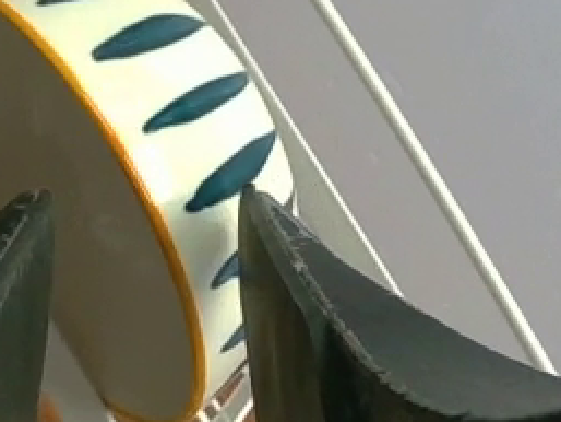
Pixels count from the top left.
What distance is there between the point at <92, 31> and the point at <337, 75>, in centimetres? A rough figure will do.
Just about 32 centimetres.
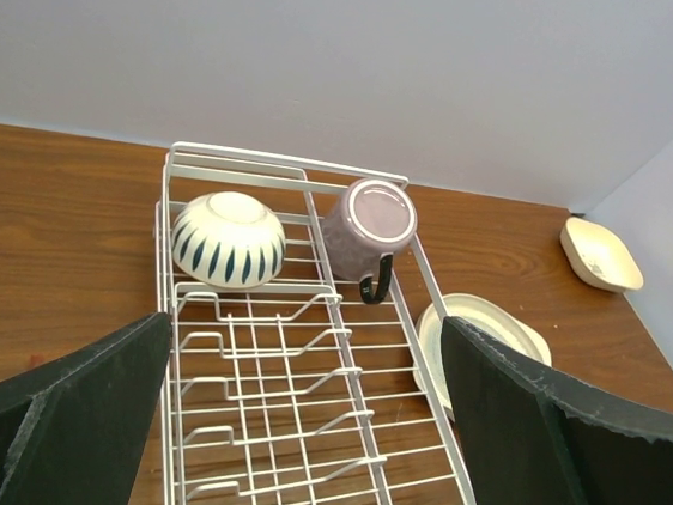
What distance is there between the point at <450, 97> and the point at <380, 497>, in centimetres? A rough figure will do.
Just about 50 centimetres.
